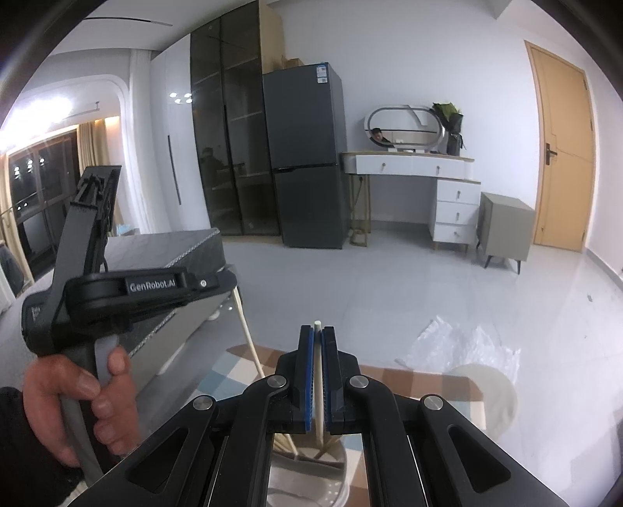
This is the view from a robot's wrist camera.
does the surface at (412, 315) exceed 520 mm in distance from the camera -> Yes
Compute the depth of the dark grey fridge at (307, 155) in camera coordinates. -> 151.7 cm
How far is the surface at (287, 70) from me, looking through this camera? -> 122.8 cm
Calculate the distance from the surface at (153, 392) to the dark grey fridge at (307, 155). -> 164.2 cm
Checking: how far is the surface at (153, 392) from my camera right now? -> 74.4 cm
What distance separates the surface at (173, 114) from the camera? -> 169.0 cm
